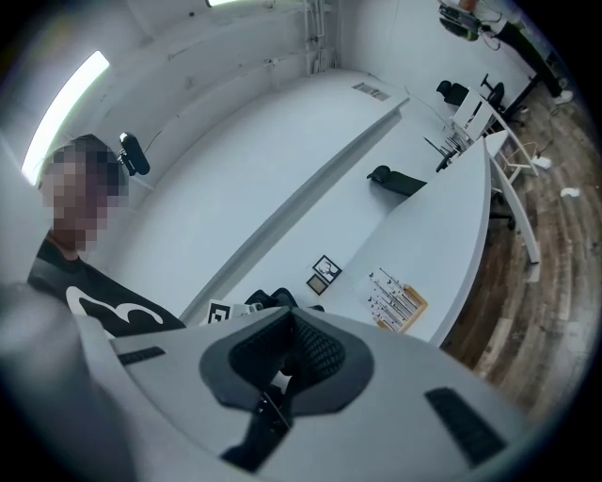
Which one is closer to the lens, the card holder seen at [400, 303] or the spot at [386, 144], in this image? the card holder seen at [400, 303]
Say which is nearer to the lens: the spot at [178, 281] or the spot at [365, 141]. the spot at [178, 281]
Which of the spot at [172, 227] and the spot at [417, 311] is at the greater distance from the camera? the spot at [172, 227]
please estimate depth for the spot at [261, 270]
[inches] 45.0 inches
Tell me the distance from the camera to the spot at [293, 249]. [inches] 45.5 inches
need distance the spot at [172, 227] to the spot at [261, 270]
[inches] 40.5 inches
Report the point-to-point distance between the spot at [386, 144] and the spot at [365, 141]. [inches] 9.8 inches
